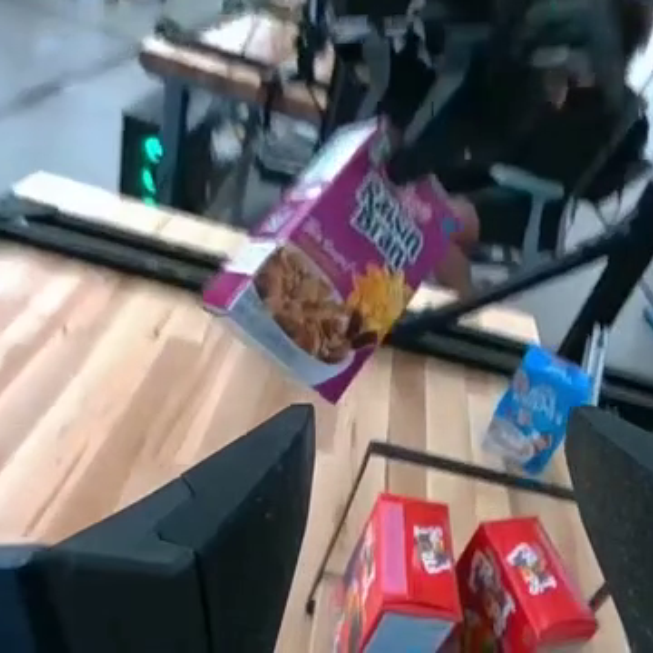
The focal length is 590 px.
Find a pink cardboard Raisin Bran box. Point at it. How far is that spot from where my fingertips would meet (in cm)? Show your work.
Where the fingertips would meet: at (449, 434), depth ~ 11.0 cm
Pink cardboard Raisin Bran box: at (312, 289), depth ~ 27.1 cm
Ahead = object depth - fingertip depth = 27.1 - 11.0 = 16.1 cm
Right of the fingertips ~ -4.8 cm
Down from the fingertips ~ -3.8 cm
Distance = sqrt(ahead**2 + right**2 + down**2) = sqrt(16.1**2 + (-4.8)**2 + (-3.8)**2) = 17.2 cm
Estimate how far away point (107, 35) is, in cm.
437.1
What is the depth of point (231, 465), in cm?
7.8
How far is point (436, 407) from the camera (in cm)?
69.4
